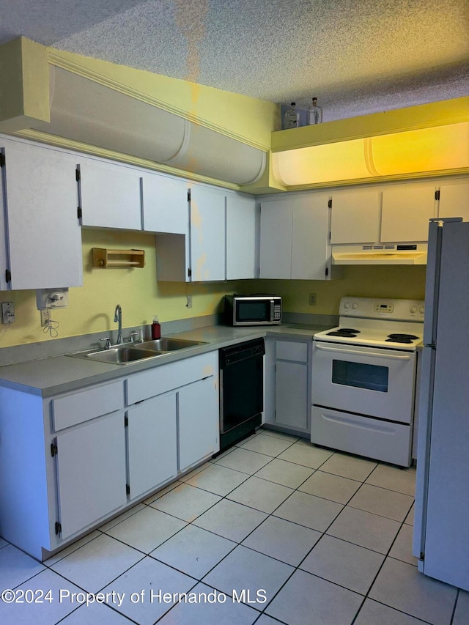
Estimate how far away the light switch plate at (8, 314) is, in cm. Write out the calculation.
Opposite edges: (6, 302), (9, 324)
True size ≈ 12.8 cm
Apparent size = √((9 - 6)² + (324 - 302)²) = 22 px
Focal length ≈ 440 px
Distance = focal length · true size / apparent size = 440 · 12.8 / 22 = 256.0 cm
